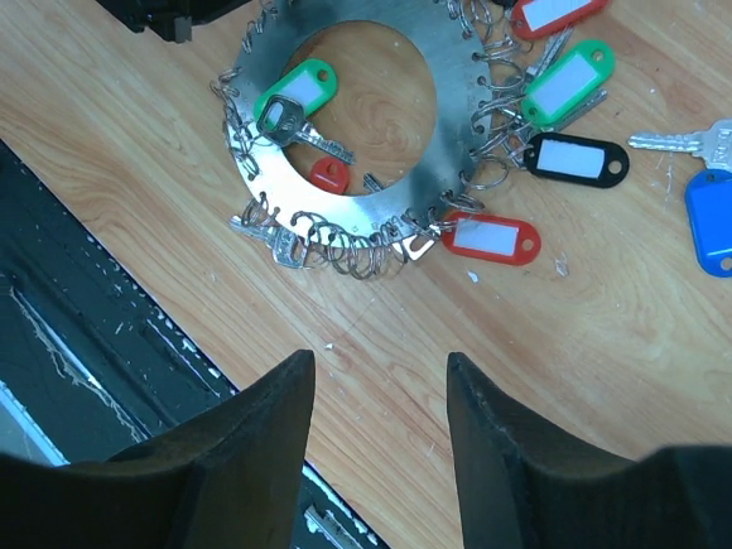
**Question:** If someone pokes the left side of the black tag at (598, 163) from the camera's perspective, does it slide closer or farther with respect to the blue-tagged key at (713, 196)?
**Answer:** closer

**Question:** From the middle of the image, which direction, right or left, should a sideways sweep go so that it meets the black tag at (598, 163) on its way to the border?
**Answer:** right

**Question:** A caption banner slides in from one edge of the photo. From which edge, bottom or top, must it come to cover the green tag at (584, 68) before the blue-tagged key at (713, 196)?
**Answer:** top

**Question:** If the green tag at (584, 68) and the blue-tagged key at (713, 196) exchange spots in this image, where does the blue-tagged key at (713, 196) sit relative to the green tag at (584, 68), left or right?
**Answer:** left

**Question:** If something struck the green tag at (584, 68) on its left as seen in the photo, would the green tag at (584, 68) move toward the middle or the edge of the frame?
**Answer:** the edge

